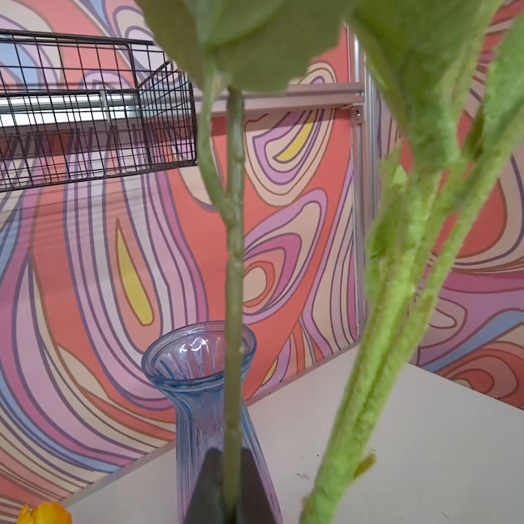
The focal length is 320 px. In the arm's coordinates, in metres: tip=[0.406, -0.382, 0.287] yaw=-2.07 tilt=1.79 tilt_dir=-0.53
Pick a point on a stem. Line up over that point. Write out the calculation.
Stem: pixel (235, 95)
Going straight down, the gripper lands at: (224, 473)
Offset right in the image ≈ 0.014 m
Offset up in the image ≈ -0.005 m (as if seen from straight overhead; perspective puts the point's pixel above the landing spot)
Image right, in the arm's axes = (cos(yaw), sin(yaw)) = (cos(-2.07), sin(-2.07)) = (-0.479, -0.878)
Image up, in the arm's axes = (-sin(yaw), cos(yaw)) = (0.878, -0.479)
Move = offset right × image right + offset up × image up = 0.014 × (-0.479, -0.878) + (-0.005) × (0.878, -0.479) = (-0.011, -0.010) m
Goal = tip + move = (0.406, -0.382) + (-0.011, -0.010) = (0.395, -0.392) m
Distance to move = √((-0.011)² + (-0.010)²) = 0.015 m
Lined up to begin with (within 0.02 m)? 0.015 < 0.02, so yes
